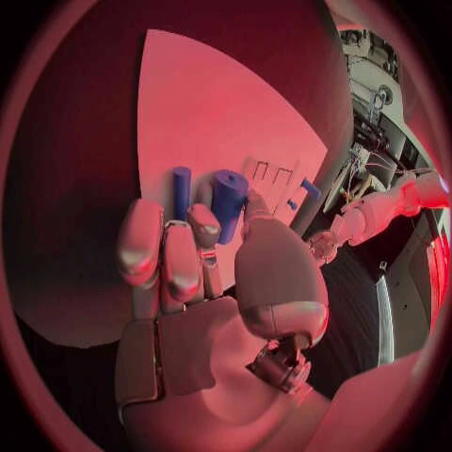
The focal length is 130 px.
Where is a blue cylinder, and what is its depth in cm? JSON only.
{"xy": [226, 202], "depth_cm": 11.1}
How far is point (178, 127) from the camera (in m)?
0.080
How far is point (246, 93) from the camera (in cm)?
9.0
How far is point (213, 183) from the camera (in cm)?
12.6
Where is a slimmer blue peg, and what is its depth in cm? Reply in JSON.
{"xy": [181, 191], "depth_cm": 9.4}
